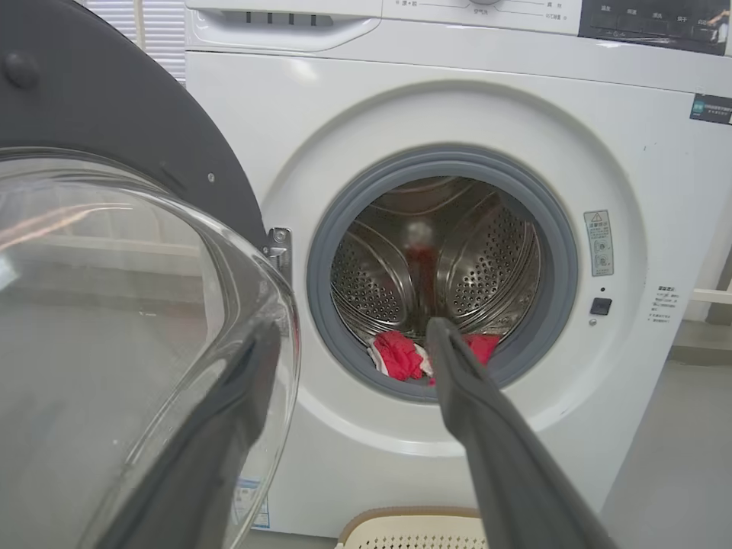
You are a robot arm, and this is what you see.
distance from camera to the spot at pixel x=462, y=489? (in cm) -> 54.9
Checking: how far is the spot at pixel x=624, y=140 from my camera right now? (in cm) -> 39.7
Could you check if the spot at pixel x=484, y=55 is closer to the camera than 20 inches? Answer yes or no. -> Yes.
